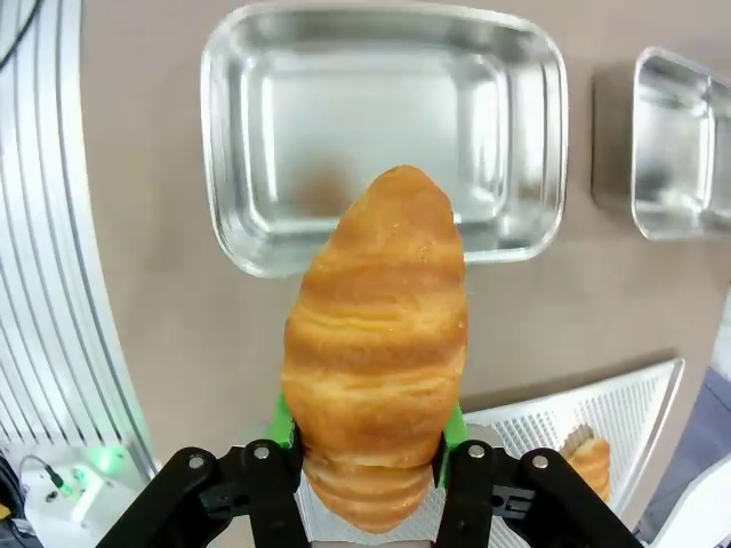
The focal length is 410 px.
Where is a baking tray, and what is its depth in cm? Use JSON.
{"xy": [326, 94], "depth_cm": 22.1}
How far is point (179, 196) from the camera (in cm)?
22.8
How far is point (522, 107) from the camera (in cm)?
22.2
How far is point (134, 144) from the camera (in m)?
0.212
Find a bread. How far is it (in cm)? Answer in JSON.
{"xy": [377, 330], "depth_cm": 10.4}
